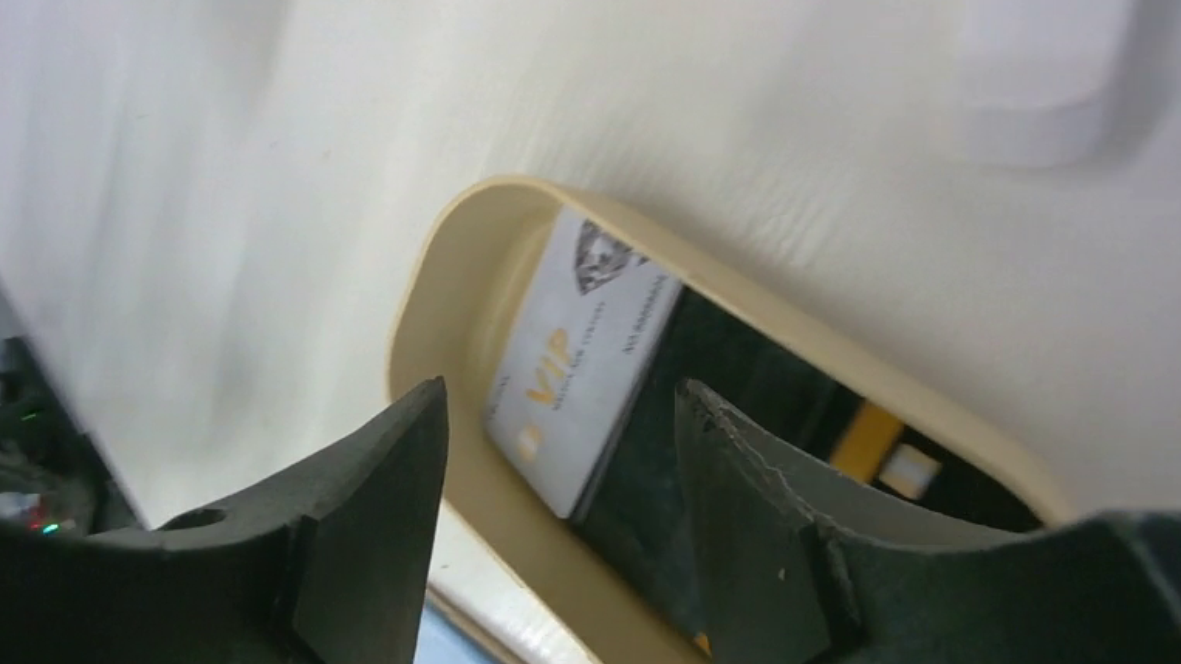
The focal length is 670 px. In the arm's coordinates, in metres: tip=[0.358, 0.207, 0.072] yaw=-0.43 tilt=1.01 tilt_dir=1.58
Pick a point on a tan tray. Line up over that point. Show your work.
Tan tray: pixel (494, 228)
Spot straight below the gripper: (656, 374)
Error right in the image ≈ -0.052 m
Error up in the image ≈ 0.043 m
Image right, in the arm's axes = (cos(yaw), sin(yaw)) = (cos(-0.43), sin(-0.43)) = (0.909, -0.417)
Image up, in the arm's axes = (-sin(yaw), cos(yaw)) = (0.417, 0.909)
Move = error right · image right + error up · image up = -0.052 · (0.909, -0.417) + 0.043 · (0.417, 0.909) = (-0.029, 0.061) m
Target = tip + move = (0.358, 0.207) + (-0.029, 0.061) = (0.329, 0.268) m
Length of the move = √((-0.029)² + 0.061²) = 0.068 m
Lined up before moving (within 0.02 m)? 0.068 ≥ 0.02, so no
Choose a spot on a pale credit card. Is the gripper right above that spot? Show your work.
Pale credit card: pixel (599, 297)
Spot straight below the gripper: (656, 374)
Error right in the image ≈ -0.018 m
Error up in the image ≈ 0.022 m
Image right, in the arm's axes = (cos(yaw), sin(yaw)) = (cos(-0.43), sin(-0.43)) = (0.909, -0.417)
Image up, in the arm's axes = (-sin(yaw), cos(yaw)) = (0.417, 0.909)
Move = error right · image right + error up · image up = -0.018 · (0.909, -0.417) + 0.022 · (0.417, 0.909) = (-0.007, 0.028) m
Target = tip + move = (0.358, 0.207) + (-0.007, 0.028) = (0.351, 0.235) m
Length of the move = √((-0.007)² + 0.028²) = 0.029 m
Lined up (within 0.02 m)? 0.029 ≥ 0.02, so no
